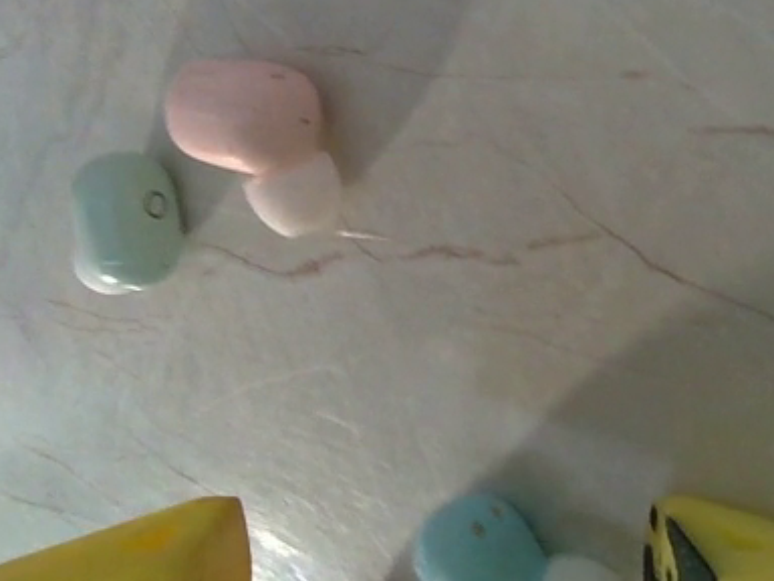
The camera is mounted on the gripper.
Moving from the pink bud at pixel (246, 118) to the green bud at pixel (127, 222), does the horizontal pixel coordinate increase?
no
Turn this picture upside down. Is the blue bud at pixel (480, 575) then on the left or right of the pink bud at pixel (246, 118)?
left
After a horizontal flip of the picture, would the green bud at pixel (127, 222) sit further to the right or left than the blue bud at pixel (480, 575)?
right
If rows were numbered upward starting from the bottom edge, which of the green bud at pixel (127, 222) or the blue bud at pixel (480, 575) would be in a higher-numbered row?
the green bud
